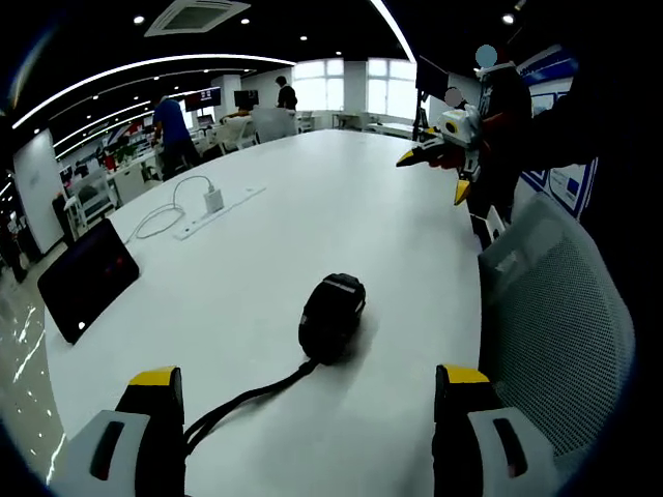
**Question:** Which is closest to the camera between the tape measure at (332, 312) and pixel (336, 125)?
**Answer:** The tape measure at (332, 312).

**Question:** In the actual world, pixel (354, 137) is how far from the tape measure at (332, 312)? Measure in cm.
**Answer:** 156.2 centimeters.

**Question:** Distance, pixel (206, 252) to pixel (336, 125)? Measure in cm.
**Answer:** 566.3 centimeters.

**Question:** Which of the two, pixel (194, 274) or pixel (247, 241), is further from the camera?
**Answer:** Pixel (247, 241).

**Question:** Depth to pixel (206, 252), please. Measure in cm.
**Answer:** 38.5 centimeters.

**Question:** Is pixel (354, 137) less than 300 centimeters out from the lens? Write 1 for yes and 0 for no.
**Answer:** 1

